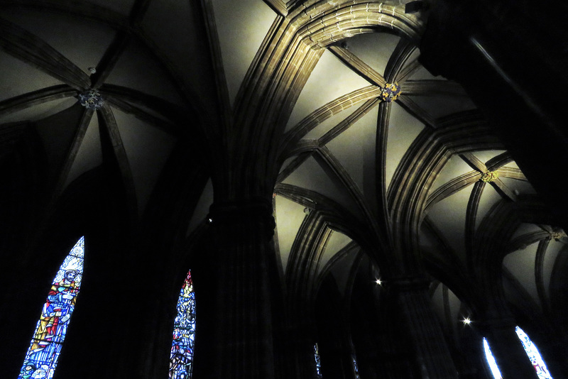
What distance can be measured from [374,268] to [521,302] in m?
7.30

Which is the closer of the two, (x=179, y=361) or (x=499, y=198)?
(x=179, y=361)

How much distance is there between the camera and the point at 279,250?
1482 centimetres

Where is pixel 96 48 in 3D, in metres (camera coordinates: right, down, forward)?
(-4.46, -3.35, 9.33)

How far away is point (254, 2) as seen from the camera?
28.2ft

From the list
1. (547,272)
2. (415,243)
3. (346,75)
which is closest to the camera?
(346,75)

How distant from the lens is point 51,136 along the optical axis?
10688 mm

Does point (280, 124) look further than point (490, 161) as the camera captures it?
No

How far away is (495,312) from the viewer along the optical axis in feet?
46.9

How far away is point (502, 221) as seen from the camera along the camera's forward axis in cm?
1480

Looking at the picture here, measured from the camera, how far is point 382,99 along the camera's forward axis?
1115 cm

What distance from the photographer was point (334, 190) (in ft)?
43.7

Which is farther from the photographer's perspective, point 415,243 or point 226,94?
point 415,243

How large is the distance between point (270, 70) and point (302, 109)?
1.66 meters

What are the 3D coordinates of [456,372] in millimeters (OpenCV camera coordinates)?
(4443, 4736, 10125)

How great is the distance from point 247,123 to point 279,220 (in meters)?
5.99

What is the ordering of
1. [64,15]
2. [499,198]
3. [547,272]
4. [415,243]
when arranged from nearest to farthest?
[64,15] → [415,243] → [499,198] → [547,272]

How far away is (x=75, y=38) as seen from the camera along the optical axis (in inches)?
354

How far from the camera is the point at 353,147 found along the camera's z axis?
12.4m

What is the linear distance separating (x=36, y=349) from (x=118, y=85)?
21.9 ft

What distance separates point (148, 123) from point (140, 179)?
70.1 inches

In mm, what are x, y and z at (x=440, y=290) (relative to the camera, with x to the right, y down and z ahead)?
(8473, 5476, 21234)

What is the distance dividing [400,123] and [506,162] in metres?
4.18
